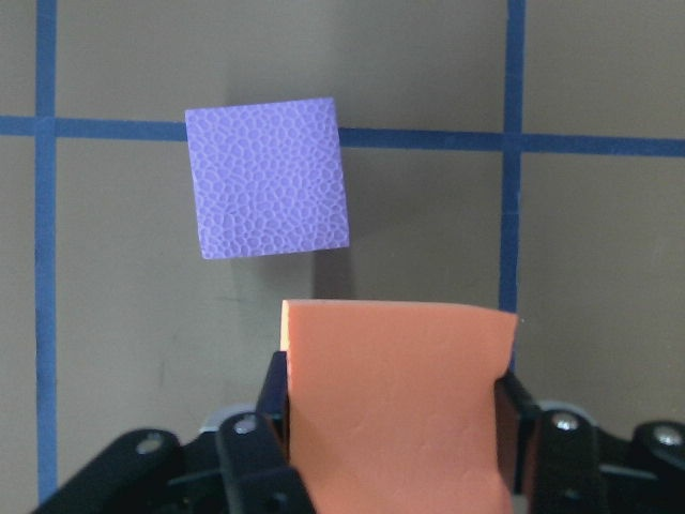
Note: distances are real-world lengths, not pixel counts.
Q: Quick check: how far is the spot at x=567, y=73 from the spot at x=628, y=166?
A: 6.0 cm
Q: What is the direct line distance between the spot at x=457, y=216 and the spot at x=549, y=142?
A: 6.3 cm
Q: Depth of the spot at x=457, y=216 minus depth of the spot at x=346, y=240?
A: 6.5 cm
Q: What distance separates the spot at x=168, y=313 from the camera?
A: 26.0 cm
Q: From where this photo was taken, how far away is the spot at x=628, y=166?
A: 26.9 cm
